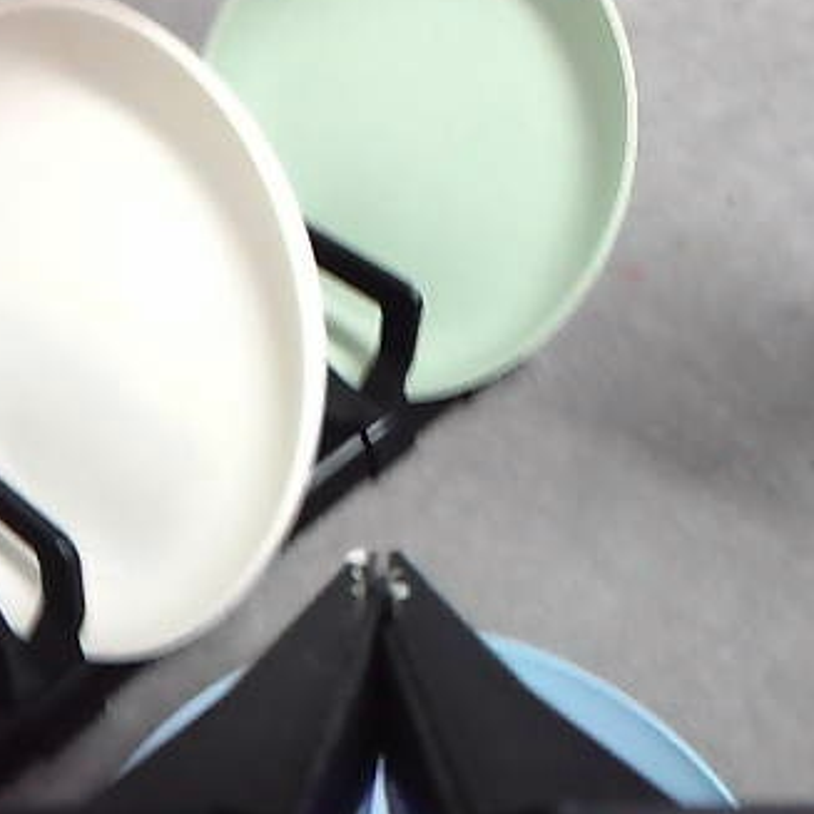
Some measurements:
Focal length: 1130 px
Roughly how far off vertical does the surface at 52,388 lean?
39°

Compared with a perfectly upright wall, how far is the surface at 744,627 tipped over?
90°

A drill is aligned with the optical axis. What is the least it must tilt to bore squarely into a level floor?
44°

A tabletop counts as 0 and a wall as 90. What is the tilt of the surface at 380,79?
55°

